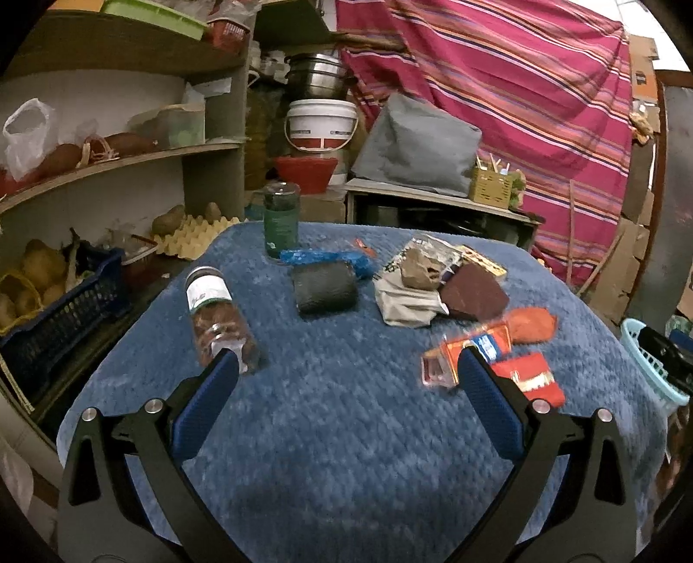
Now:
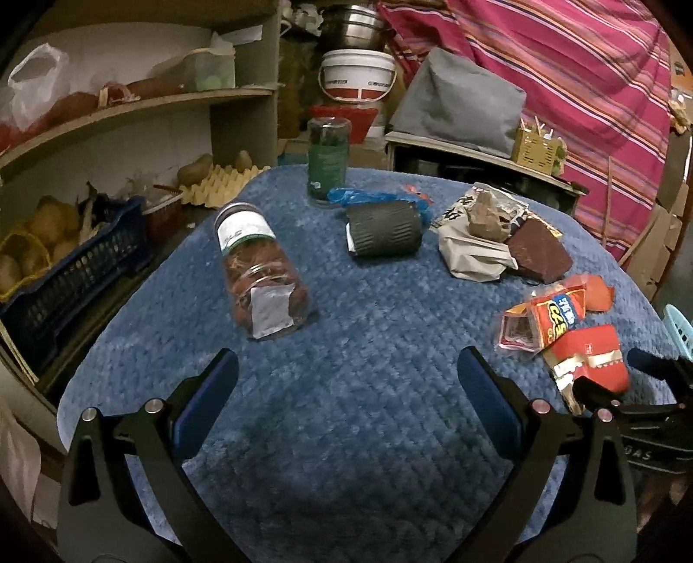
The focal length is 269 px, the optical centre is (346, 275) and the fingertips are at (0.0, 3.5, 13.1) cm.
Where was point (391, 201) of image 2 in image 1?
[331, 262]
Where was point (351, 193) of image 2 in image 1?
[298, 255]
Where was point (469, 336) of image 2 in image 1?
[394, 376]
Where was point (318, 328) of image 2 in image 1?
[267, 372]
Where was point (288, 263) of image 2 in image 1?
[241, 322]
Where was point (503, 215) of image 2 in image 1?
[434, 265]
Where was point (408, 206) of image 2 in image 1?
[344, 267]
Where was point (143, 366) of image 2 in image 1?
[132, 399]
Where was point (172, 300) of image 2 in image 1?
[152, 347]
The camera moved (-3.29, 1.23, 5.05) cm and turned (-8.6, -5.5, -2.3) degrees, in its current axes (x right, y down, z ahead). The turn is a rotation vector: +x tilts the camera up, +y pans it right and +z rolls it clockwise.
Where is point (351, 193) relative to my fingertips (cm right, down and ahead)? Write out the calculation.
Same point in image 1: (298, 255)
Lens distortion: small
Corrected for the turn = (298, 255) rotated by (8.6, 5.5, 2.3) degrees = (325, 213)
Parallax in x = 325 − 351 = -26 px
Pixels from centre = 325 − 346 = -21 px
Depth = (focal length × move right − pixels from centre × move ahead) / parallax = (269 × (-3.29) − (-21) × 5.05) / (-26) = (-885.01 − (-106.05)) / (-26) = -778.96 / (-26) = 30.0 cm
Right of the camera ≈ 0.6 cm
Down from the camera ≈ -9.5 cm
Offset = (right, down, depth) − fingertips = (0.6, -9.5, 30.0) − (0.0, 3.5, 13.1) = (0.6, -13.0, 16.9) cm
Between the fingers? no
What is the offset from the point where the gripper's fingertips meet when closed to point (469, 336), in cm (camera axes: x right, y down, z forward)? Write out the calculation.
Same point in image 1: (394, 376)
Lens distortion: too large to triangulate
Depth ≈ 19.3 cm
Right of the camera ≈ 9.7 cm
Down from the camera ≈ 4.8 cm
Offset = (right, down, depth) − fingertips = (9.7, 4.8, 19.3) − (0.0, 3.5, 13.1) = (9.7, 1.3, 6.2) cm
Between the fingers? no
